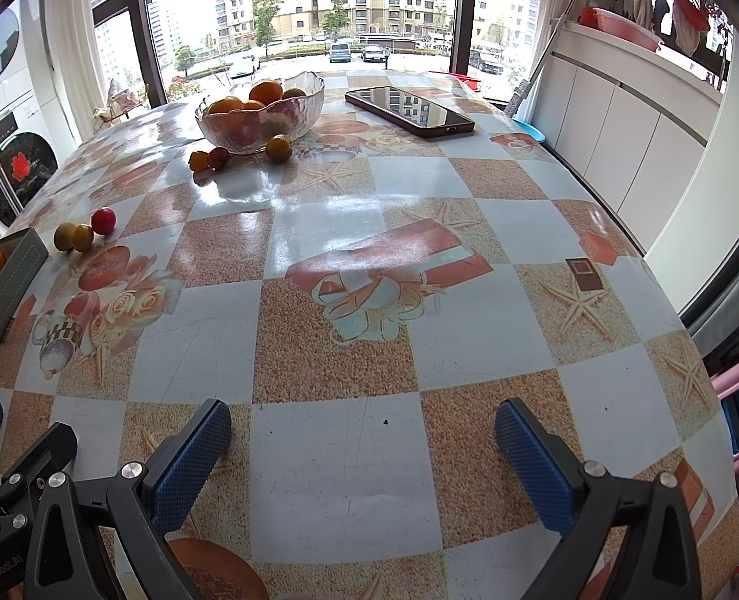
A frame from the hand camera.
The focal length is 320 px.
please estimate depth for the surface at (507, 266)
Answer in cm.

15.9 cm

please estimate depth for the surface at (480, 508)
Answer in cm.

8.8 cm

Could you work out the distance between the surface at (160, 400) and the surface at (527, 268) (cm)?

19.5 cm

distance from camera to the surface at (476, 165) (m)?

0.230 m

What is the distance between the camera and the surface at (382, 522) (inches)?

3.4 in

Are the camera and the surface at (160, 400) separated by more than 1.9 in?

yes

